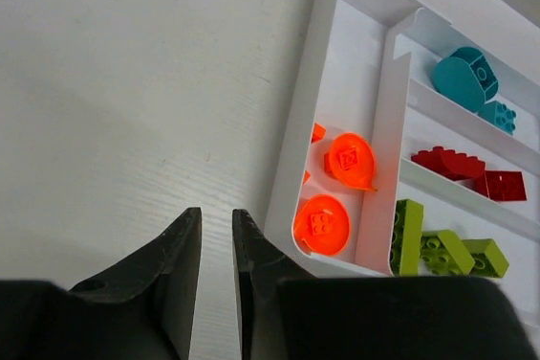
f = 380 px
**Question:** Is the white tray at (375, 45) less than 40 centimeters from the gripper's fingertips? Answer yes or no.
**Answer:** yes

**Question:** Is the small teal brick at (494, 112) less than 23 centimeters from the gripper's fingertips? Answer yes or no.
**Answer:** no

